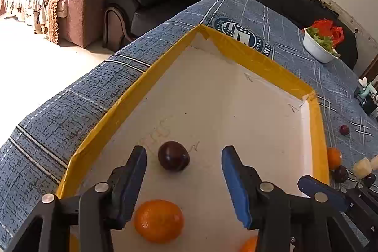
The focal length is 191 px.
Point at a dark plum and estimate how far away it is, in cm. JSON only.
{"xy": [173, 156], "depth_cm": 15.3}
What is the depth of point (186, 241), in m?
0.12
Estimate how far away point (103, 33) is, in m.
1.33
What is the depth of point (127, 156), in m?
0.16
